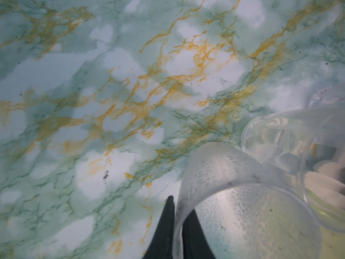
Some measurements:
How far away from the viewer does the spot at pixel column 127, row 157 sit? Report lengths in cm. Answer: Maybe 14.9 cm.
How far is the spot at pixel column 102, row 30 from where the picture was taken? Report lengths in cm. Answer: 13.1 cm from the camera.
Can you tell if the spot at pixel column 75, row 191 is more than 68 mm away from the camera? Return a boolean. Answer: true
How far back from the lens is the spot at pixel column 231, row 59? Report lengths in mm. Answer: 146 mm from the camera.
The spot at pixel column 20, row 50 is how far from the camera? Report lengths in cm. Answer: Estimated at 12.8 cm.
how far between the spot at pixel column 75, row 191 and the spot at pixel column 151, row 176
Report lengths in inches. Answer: Around 2.9 in.
